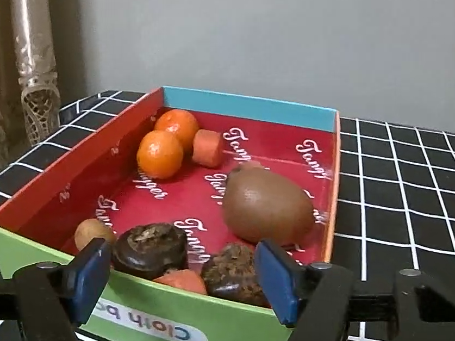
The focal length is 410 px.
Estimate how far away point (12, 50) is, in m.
0.55
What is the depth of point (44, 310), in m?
0.08
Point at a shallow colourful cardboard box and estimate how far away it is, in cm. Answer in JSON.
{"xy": [162, 323], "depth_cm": 16.6}
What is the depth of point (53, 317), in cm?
7.5
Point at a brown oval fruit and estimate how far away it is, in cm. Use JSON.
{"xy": [267, 206], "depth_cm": 24.3}
